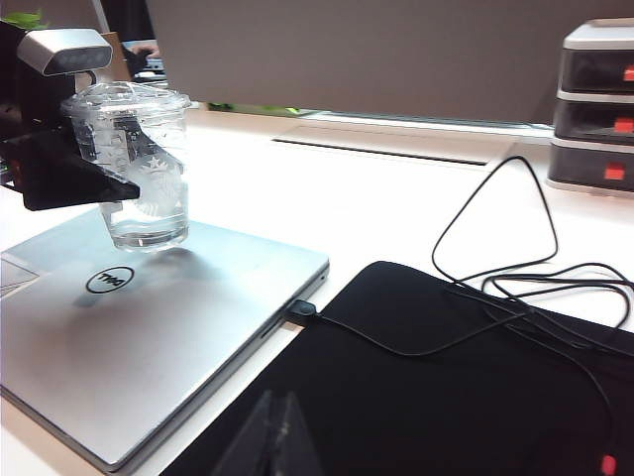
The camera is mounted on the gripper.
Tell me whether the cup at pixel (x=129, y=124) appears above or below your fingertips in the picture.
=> In the picture, the cup at pixel (x=129, y=124) is above the fingertips.
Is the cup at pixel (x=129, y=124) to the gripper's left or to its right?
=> Left, no doubt.
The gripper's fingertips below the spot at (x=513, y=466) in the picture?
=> No.
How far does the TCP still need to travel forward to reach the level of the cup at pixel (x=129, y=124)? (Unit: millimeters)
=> 264mm along the approach axis.
